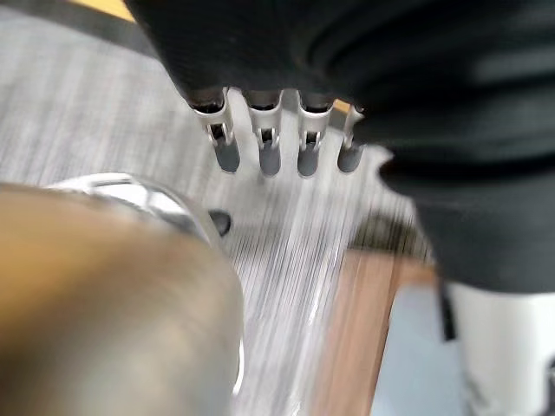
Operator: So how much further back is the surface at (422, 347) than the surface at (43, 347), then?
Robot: Around 11.2 inches deeper.
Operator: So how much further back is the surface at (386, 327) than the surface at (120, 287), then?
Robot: Around 13.1 inches deeper.
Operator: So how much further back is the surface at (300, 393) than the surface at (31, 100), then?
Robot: Around 4.8 inches deeper.
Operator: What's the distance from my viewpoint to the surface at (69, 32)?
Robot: The surface at (69, 32) sits about 19.3 inches away.
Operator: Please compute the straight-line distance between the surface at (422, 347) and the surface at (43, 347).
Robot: About 16.1 inches, straight-line.
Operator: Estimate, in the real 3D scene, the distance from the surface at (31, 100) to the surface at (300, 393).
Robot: ~31.3 inches
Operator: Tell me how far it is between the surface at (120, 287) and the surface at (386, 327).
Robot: That's roughly 17.1 inches.
